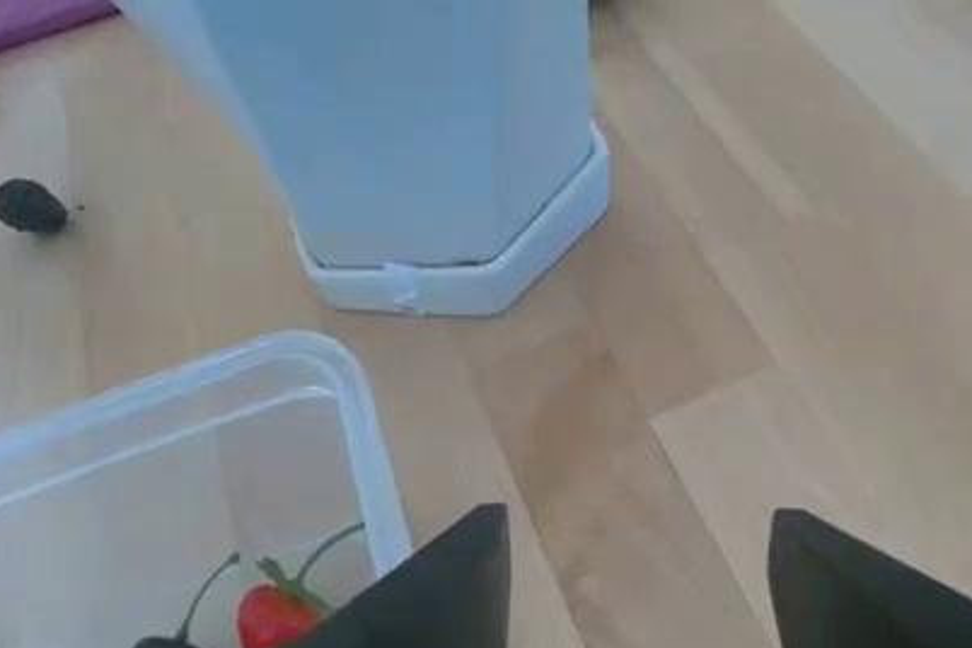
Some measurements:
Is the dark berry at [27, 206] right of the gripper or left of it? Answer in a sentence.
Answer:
In this image, the dark berry at [27, 206] sits on the gripper's left.
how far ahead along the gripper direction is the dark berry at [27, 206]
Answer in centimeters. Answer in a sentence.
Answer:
Moving straight along its axis, the tool tip reaches the level of the dark berry at [27, 206] after 25.4 cm.
